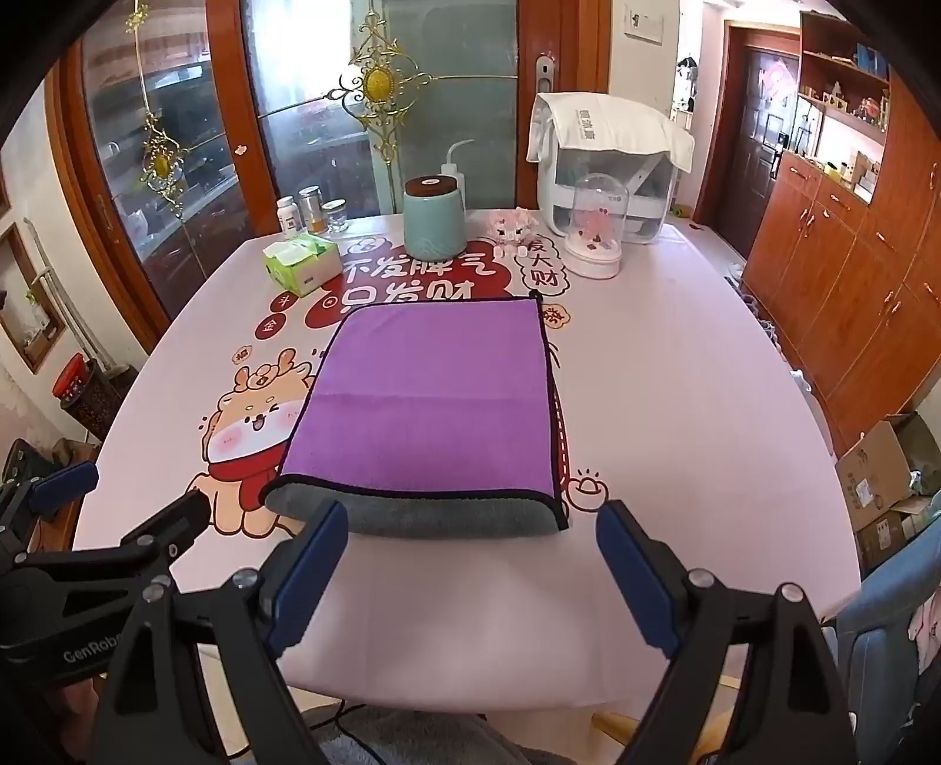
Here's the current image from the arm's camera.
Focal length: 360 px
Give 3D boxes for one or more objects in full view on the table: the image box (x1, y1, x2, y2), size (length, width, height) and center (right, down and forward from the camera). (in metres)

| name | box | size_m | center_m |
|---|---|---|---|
| purple towel | [263, 298, 567, 538] | [0.331, 0.291, 0.026] | [-0.053, 0.007, 0.402] |

